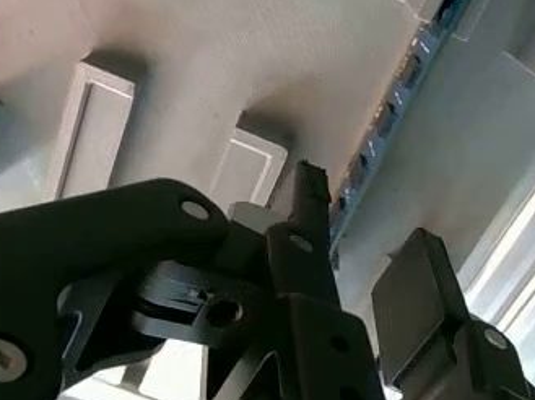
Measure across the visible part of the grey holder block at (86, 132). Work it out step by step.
Real span ≈ 1.8 cm
Edges: (61, 125), (121, 144)
Apparent span = √((121 − 61)² + (144 − 125)²) = 63 px
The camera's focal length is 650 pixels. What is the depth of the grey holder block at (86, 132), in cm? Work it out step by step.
Distance = focal length × real span / apparent span = 650 × 1.8 / 63 = 18.6 cm
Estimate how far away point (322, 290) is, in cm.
11.1
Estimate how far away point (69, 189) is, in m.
0.20
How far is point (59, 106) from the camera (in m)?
0.20
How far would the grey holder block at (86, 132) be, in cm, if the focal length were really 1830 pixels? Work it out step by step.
Distance = focal length × real span / apparent span = 1830 × 1.8 / 63 = 52.3 cm
